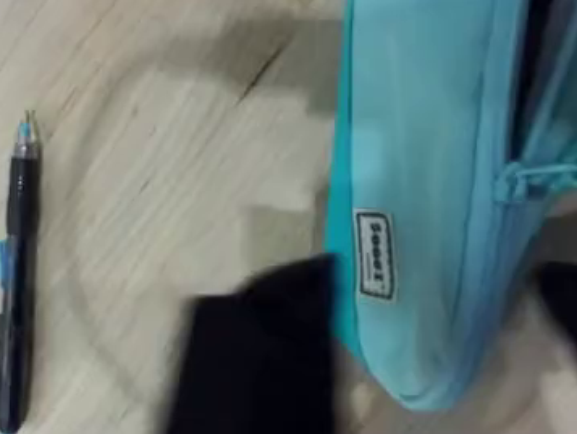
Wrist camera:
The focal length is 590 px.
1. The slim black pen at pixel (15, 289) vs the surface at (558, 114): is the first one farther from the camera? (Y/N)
Y
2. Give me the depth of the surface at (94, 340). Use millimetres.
~274 mm
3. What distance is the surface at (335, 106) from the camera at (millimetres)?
~257 mm
